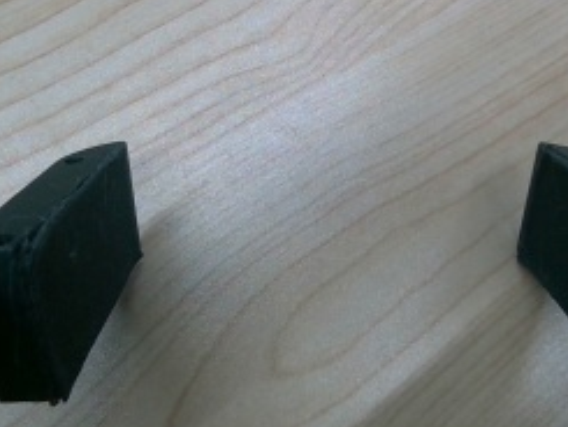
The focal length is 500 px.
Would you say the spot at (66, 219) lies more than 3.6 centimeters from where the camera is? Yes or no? yes
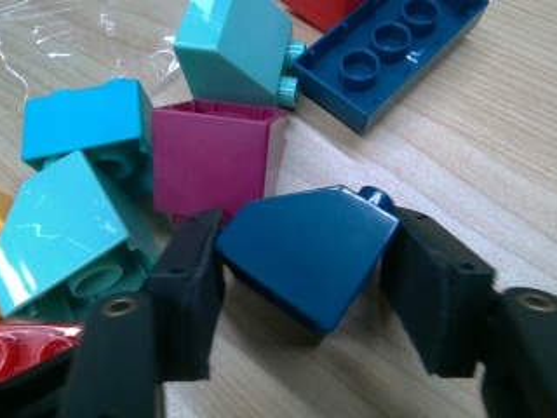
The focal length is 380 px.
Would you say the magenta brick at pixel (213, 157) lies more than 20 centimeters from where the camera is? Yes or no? no
